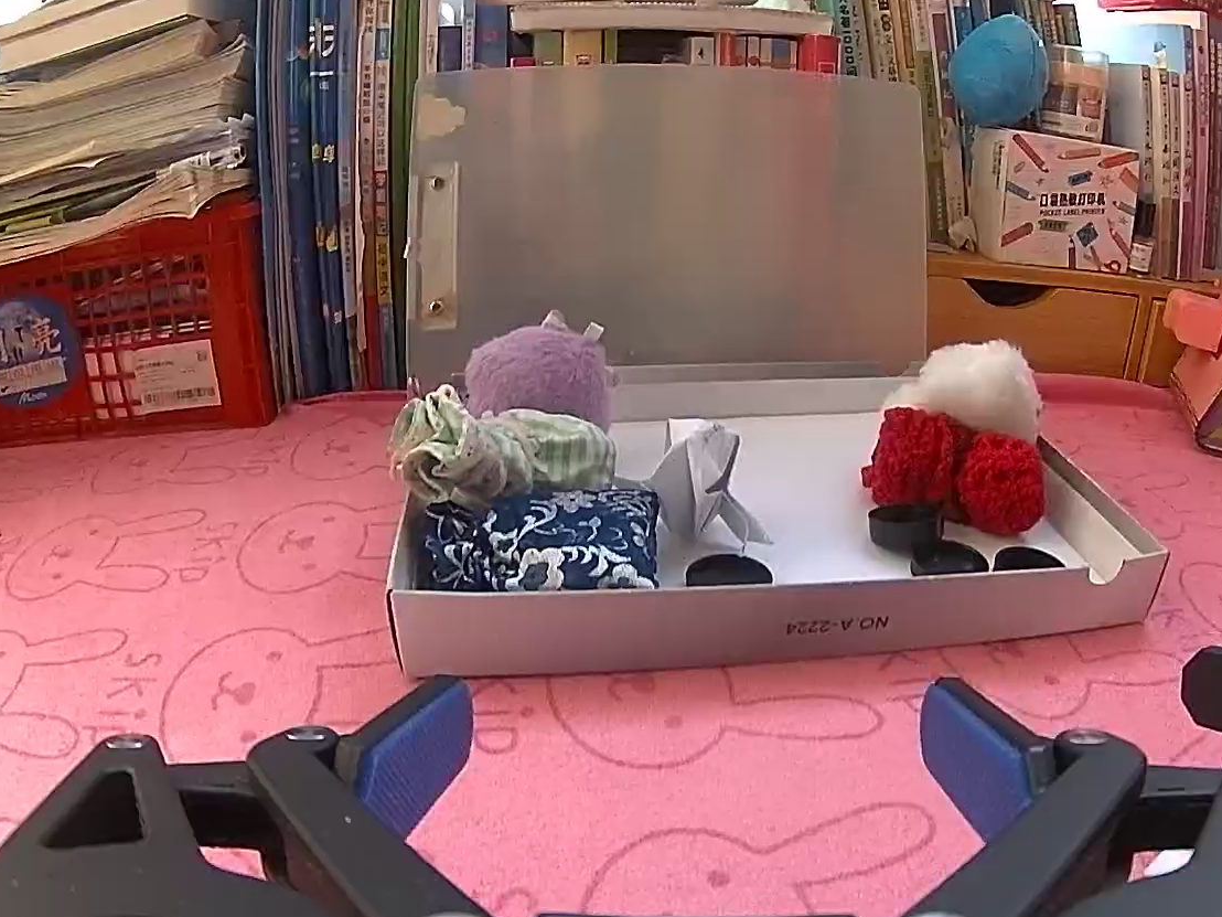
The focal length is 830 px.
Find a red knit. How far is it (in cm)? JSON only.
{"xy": [1003, 498], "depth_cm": 34.7}
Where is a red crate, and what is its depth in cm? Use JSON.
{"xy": [114, 333], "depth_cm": 41.1}
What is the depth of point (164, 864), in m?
0.061
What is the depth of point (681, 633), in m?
0.267
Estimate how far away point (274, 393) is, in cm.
46.4
